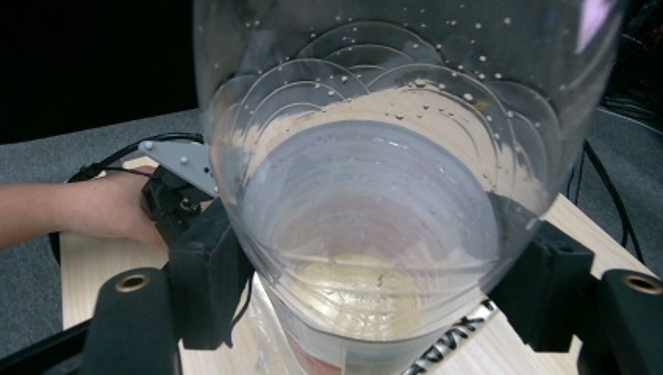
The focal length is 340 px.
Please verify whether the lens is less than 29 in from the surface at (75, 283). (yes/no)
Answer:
yes
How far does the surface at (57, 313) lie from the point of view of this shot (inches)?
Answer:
36.2 in
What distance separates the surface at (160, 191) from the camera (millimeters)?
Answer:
306 mm
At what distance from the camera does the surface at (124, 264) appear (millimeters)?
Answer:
365 mm
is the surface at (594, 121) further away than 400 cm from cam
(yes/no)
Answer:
no
